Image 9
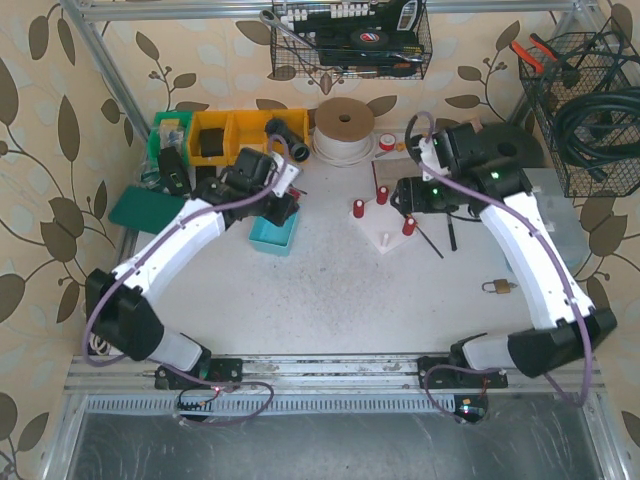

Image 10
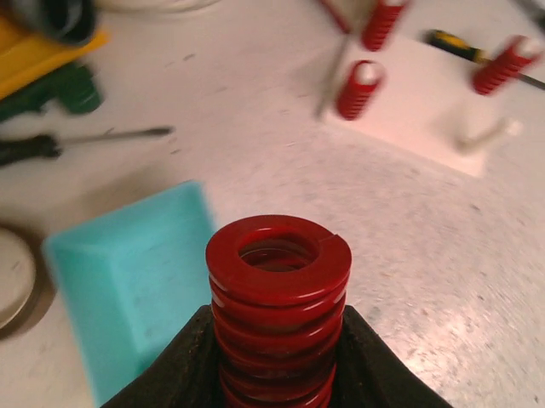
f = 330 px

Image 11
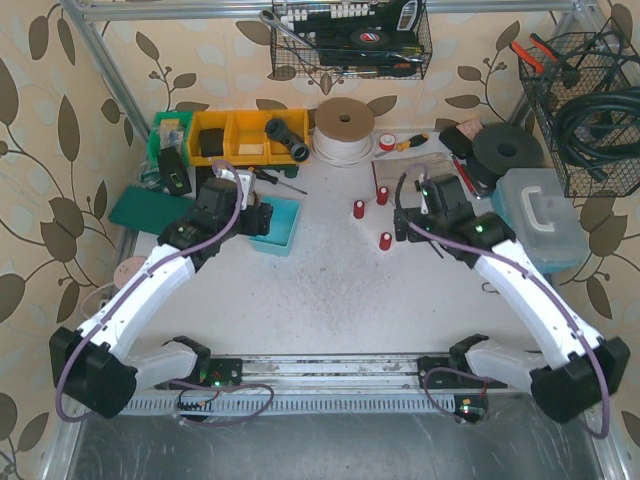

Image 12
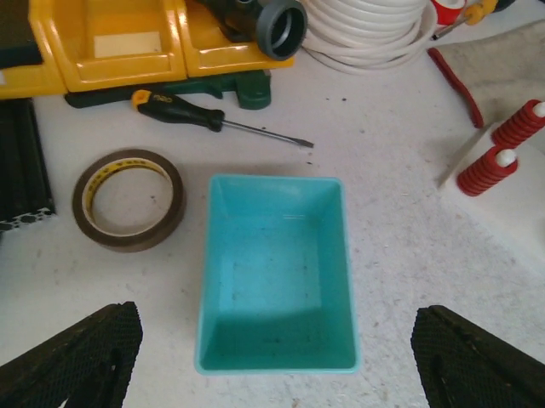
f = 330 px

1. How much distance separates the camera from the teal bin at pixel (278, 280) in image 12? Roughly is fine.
30 centimeters.
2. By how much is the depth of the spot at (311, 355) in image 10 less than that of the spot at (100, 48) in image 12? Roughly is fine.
32 centimeters.
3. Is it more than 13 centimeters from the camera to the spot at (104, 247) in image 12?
Yes.
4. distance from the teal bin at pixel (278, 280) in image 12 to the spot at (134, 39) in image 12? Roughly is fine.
34 centimeters.
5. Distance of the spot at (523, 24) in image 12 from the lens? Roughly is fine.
48 centimeters.
